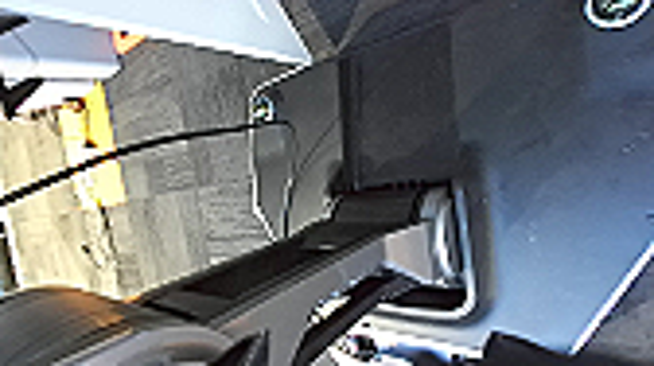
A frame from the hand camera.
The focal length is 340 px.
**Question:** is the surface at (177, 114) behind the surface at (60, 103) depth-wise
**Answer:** nope

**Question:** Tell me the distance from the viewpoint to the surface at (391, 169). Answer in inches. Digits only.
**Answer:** 21.8

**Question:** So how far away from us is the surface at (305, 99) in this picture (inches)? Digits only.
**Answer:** 24.8

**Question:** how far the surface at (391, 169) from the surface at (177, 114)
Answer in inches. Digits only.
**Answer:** 41.8

